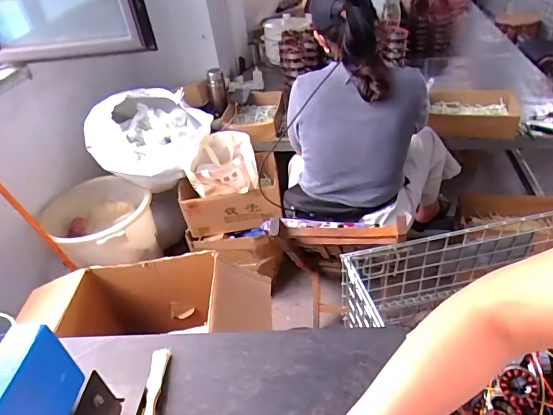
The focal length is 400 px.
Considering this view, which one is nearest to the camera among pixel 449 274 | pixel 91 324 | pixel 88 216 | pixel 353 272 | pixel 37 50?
pixel 353 272

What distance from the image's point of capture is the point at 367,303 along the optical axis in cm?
83.2

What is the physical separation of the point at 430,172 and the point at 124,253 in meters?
1.095

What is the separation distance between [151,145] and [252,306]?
74.1 cm

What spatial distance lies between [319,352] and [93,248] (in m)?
1.037

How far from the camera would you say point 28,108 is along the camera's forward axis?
1439mm

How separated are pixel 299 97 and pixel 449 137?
1.942 feet

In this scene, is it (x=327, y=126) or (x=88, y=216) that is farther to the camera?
(x=88, y=216)

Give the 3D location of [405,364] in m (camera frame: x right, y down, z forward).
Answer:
(0.111, 0.136, 0.341)

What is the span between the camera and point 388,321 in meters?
1.124

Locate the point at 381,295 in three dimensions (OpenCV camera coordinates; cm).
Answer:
(28.0, 23.5, 105.7)

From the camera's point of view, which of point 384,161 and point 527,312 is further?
point 384,161

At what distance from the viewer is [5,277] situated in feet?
4.912

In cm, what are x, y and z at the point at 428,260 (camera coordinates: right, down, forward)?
(38.5, 13.3, 99.6)

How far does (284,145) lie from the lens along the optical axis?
60.90 inches

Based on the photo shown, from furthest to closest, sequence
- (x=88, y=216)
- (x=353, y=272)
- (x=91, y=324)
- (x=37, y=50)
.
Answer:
(x=88, y=216)
(x=37, y=50)
(x=91, y=324)
(x=353, y=272)

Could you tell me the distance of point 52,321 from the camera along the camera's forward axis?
1157 millimetres

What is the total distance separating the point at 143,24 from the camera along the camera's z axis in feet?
4.393

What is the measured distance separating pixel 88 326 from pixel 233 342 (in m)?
0.801

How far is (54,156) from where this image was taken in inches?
59.21

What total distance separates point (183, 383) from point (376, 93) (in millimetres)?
774

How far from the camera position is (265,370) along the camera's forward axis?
0.556 meters

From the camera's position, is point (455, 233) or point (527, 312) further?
point (455, 233)
